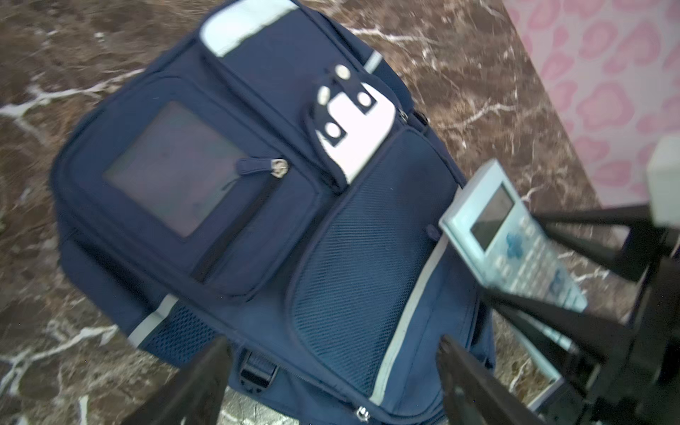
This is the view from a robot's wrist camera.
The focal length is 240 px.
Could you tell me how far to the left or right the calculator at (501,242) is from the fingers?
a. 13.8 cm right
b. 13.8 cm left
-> a
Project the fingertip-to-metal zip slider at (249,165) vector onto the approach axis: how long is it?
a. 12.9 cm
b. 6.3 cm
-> a
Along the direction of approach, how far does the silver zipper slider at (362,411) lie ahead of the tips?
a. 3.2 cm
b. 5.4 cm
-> a
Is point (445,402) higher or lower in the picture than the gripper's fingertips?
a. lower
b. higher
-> a
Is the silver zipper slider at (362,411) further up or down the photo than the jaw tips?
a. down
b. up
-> a
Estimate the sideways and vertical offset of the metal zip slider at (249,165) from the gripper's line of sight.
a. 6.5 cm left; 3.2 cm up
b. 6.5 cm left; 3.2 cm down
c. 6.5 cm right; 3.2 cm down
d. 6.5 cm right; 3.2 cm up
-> a
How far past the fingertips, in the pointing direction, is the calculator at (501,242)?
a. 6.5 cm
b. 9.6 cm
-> b
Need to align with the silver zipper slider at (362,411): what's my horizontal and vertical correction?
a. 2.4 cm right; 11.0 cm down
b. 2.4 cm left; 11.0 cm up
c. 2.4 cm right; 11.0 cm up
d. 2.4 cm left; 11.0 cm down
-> a
